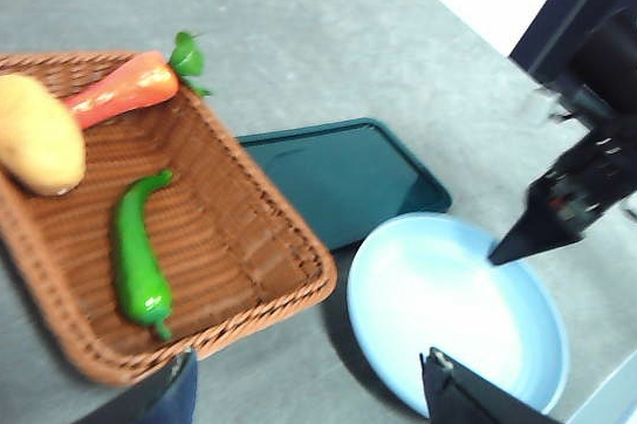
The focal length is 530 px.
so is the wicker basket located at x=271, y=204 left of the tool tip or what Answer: Yes
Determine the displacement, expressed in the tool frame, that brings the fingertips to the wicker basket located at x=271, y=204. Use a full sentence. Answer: Using the gripper's own axes, the move from the fingertips to the wicker basket located at x=271, y=204 is 33 millimeters to the left, 35 millimeters down and 299 millimeters forward.
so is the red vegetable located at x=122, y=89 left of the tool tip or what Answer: Yes
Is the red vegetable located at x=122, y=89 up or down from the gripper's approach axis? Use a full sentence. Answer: In gripper coordinates, the vertical direction toward the red vegetable located at x=122, y=89 is up.
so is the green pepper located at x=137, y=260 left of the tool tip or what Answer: Yes
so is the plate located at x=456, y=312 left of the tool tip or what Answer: No
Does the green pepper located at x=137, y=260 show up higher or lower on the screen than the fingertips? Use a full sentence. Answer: In the frame, the green pepper located at x=137, y=260 appears higher than the fingertips.
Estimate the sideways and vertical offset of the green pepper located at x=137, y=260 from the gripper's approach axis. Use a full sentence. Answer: The in-plane displacement from the gripper axis to the green pepper located at x=137, y=260 amounts to 119 millimeters to the left and 56 millimeters down.
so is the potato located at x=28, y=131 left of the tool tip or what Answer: Yes
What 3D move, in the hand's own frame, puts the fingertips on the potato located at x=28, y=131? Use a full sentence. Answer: Using the gripper's own axes, the move from the fingertips to the potato located at x=28, y=131 is 191 millimeters to the left, 26 millimeters up and 253 millimeters forward.
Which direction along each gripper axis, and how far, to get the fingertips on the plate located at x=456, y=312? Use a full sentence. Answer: The TCP reaches the plate located at x=456, y=312 after a tool-frame translation of 132 millimeters to the right, 145 millimeters down and 327 millimeters forward.
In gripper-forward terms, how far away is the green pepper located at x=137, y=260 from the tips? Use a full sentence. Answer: Along the gripper's pointing direction, the green pepper located at x=137, y=260 lies ahead of the fingertips by 225 millimeters.
